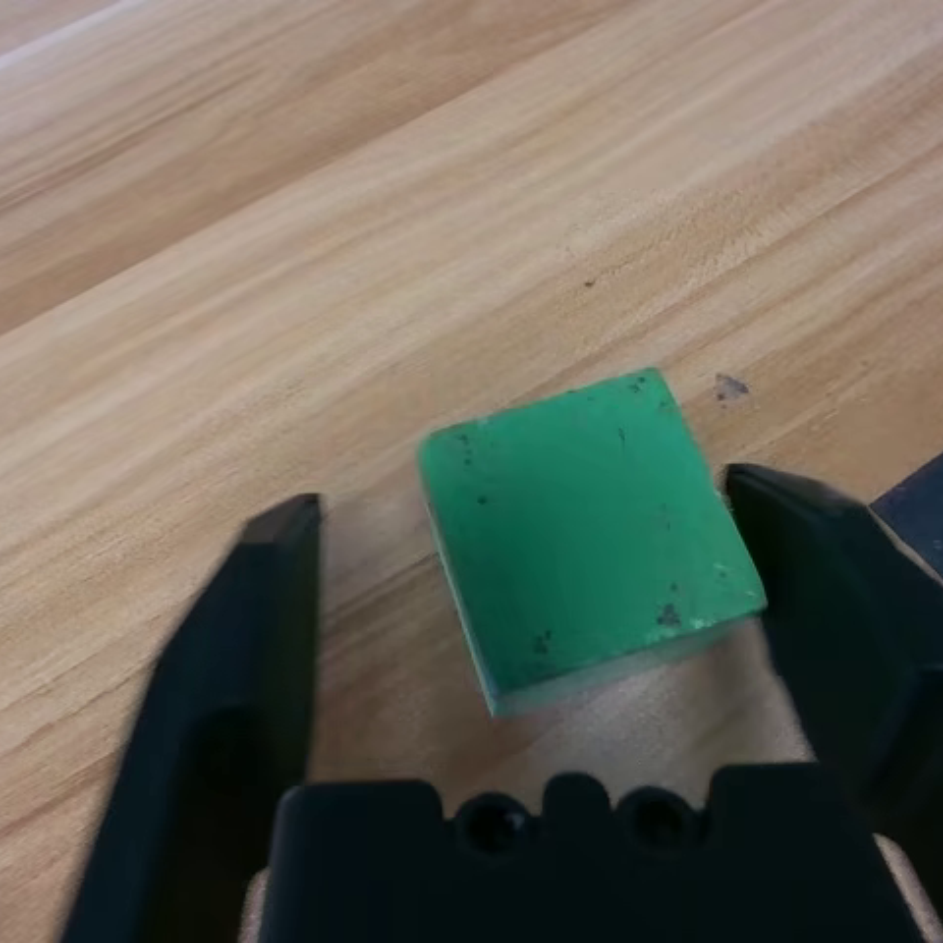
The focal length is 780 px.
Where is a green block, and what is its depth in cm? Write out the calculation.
Position in the image: (594, 551)
Opposite edges: (451, 579), (716, 491)
Size in the image = sqrt((716 - 451)**2 + (579 - 491)**2) = 279 px
True size ~ 4.0 cm
Depth = focal length * true size / size in the image = 780 * 4.0 / 279 = 11.2 cm
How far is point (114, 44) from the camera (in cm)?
21.3
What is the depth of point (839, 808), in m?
0.059
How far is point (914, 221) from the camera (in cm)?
17.4
